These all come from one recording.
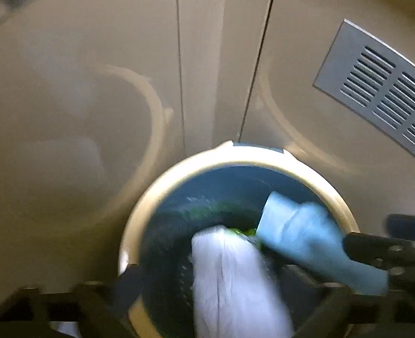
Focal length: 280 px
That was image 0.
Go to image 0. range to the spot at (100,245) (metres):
0.30
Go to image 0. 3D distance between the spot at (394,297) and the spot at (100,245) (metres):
0.29
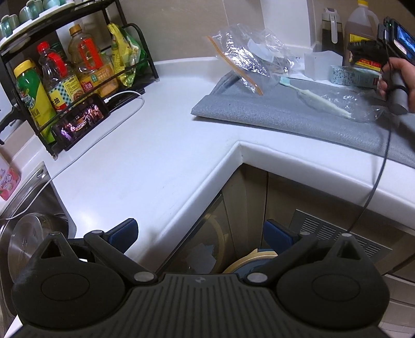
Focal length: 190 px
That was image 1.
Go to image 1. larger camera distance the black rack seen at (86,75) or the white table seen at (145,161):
black rack
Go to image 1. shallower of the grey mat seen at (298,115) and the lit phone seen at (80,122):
grey mat
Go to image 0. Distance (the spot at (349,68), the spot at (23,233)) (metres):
0.29
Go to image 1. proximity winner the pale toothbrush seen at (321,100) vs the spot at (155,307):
spot at (155,307)
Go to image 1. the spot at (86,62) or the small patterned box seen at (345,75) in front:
small patterned box seen at (345,75)
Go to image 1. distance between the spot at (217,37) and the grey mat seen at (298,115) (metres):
0.26
